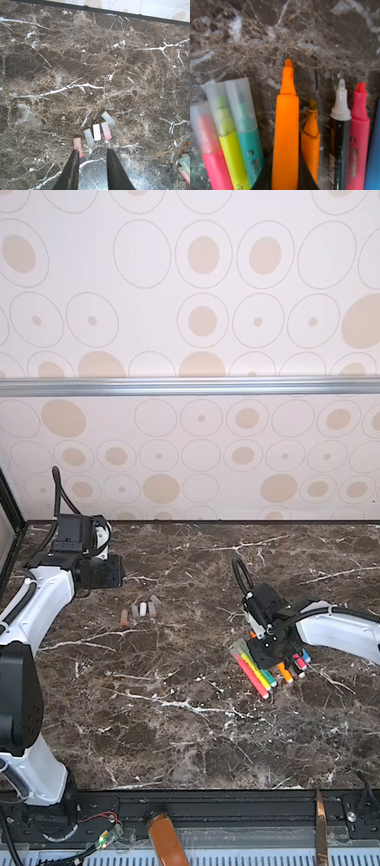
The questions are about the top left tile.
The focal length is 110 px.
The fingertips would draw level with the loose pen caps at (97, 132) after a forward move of 11 centimeters.
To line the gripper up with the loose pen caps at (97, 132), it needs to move 1 centimeter right.
